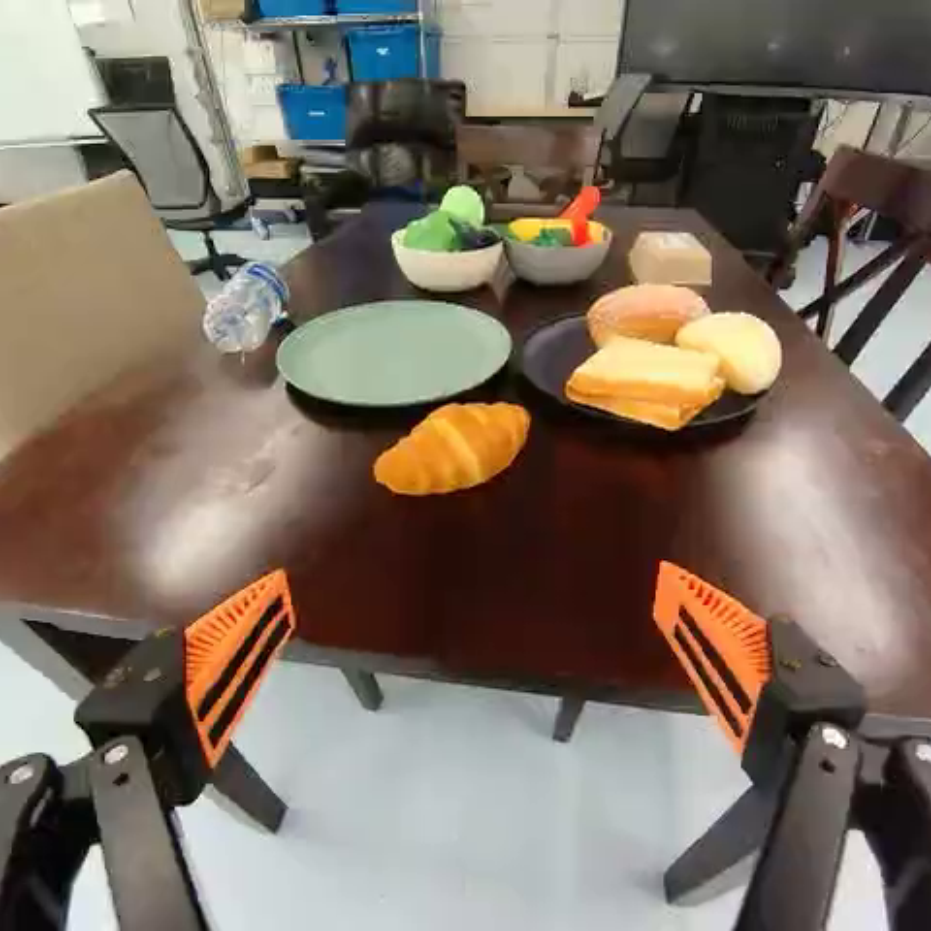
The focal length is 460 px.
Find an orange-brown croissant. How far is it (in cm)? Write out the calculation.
Location: (452, 450)
Endpoints: (379, 455), (524, 441)
Apparent size = √((524 - 379)² + (455 - 441)²) = 146 px
Physical size ≈ 11.6 cm
Distance from the camera = focal length · physical size / apparent size = 460 · 11.6 / 146 = 36.5 cm
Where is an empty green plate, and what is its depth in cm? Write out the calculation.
Location: (394, 352)
Endpoints: (276, 362), (510, 348)
Apparent size = √((510 - 276)² + (362 - 348)²) = 234 px
Physical size ≈ 24.9 cm
Distance from the camera = focal length · physical size / apparent size = 460 · 24.9 / 234 = 48.9 cm
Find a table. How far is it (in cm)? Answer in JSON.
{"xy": [191, 505], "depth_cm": 34.5}
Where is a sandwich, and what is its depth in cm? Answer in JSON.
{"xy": [641, 383], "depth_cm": 38.8}
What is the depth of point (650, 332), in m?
0.51
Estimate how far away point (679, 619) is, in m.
0.16
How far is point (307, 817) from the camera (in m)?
0.78
